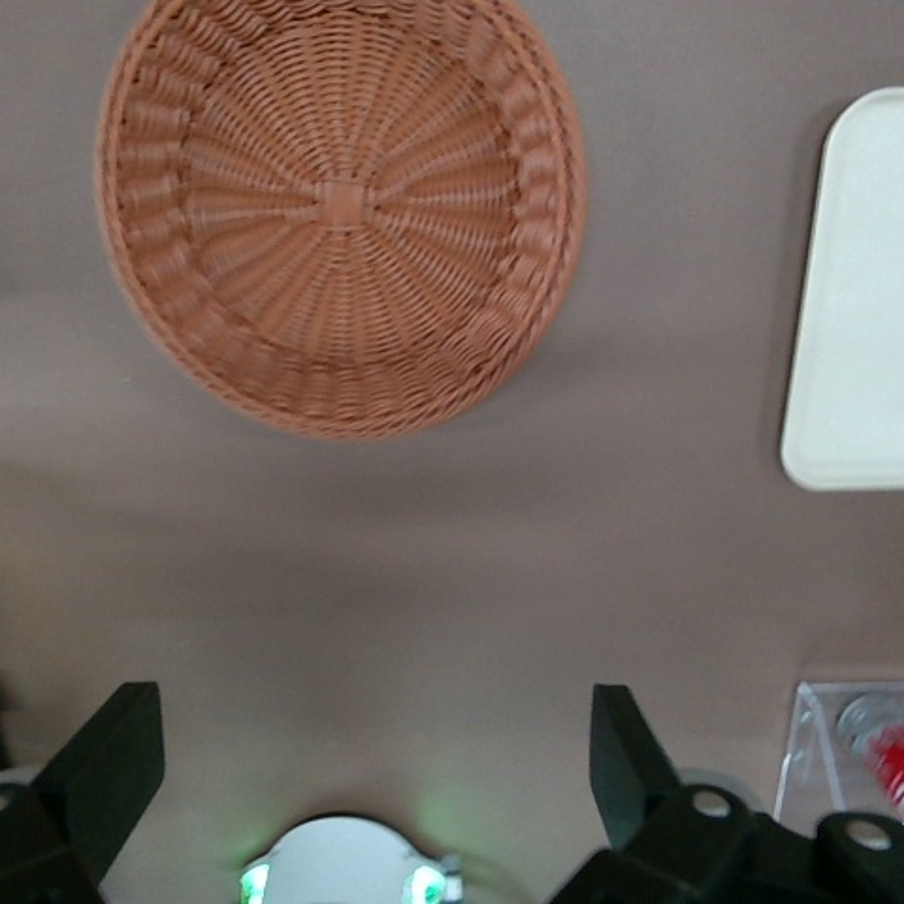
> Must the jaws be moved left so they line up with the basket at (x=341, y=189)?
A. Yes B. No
A. Yes
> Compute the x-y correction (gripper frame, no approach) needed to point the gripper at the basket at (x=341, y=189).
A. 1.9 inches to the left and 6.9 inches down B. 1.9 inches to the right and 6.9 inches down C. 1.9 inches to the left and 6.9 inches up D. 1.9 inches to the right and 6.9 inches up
C. 1.9 inches to the left and 6.9 inches up
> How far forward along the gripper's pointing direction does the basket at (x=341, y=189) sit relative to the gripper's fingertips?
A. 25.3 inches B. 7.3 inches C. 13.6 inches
C. 13.6 inches
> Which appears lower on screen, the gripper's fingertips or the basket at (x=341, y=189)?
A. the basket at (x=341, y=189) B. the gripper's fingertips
B. the gripper's fingertips
